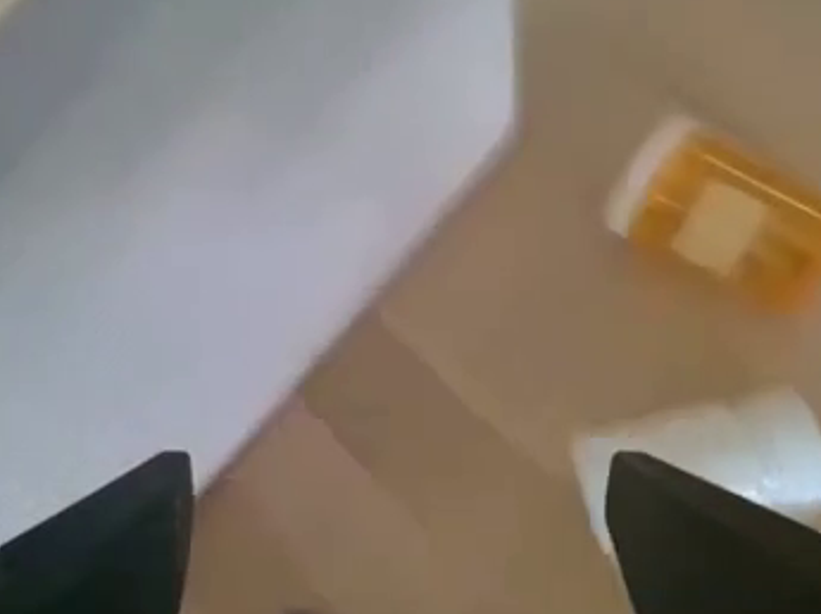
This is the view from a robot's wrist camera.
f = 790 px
**If arms enter from the left and right edges of the photo and the nearer arm always does the grasp, should the left arm take the orange bottle at [734, 217]?**
no

**With a gradient filter shading the upper part of the frame, which of the white roll at [717, 453] or the orange bottle at [734, 217] receives heavier shading?**
the orange bottle

**If you swept your eyes up from the bottom edge of the picture, which of the orange bottle at [734, 217] or the white roll at [717, 453] would you come to first?**
the white roll

